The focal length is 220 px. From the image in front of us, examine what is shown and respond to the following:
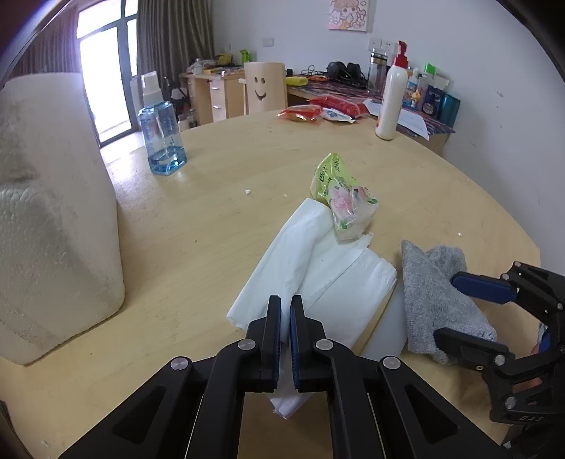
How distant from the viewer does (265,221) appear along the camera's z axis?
0.574 feet

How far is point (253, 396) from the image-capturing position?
0.09 meters

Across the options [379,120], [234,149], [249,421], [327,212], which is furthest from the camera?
[379,120]

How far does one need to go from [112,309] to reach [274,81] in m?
0.85

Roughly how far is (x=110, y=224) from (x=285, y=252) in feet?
0.49

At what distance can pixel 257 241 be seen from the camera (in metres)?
0.16

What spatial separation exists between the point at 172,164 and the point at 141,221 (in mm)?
89

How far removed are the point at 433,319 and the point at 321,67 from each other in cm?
152.2

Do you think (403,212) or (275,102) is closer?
(403,212)

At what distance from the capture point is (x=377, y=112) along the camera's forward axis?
0.46 metres

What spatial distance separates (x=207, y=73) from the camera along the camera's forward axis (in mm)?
1432

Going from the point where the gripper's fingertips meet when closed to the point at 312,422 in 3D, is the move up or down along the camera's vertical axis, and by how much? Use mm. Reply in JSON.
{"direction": "down", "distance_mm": 56}

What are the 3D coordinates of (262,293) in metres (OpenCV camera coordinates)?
(-0.012, 0.028, 0.124)

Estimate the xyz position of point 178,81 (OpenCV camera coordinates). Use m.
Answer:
(-1.444, -2.249, 2.072)

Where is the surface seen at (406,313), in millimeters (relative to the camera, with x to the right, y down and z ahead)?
(71, 39, 107)

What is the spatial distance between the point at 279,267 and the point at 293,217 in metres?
0.05

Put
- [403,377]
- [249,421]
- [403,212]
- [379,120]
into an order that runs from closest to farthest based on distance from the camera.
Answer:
[403,377]
[249,421]
[403,212]
[379,120]

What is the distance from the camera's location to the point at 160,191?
20.1cm

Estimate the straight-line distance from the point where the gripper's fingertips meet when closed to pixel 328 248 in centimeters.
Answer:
4.9

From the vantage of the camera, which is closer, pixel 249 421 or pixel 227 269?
pixel 249 421

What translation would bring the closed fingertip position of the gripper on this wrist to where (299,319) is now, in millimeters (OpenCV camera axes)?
(7, -1, -35)

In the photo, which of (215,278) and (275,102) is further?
(275,102)

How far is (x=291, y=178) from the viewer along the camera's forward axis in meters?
0.22

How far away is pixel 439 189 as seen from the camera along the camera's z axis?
235 mm

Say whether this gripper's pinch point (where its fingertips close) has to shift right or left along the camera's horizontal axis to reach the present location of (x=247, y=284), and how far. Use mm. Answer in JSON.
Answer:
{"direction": "left", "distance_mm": 22}

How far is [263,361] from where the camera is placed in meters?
0.07

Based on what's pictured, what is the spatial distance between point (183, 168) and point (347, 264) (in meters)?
0.21
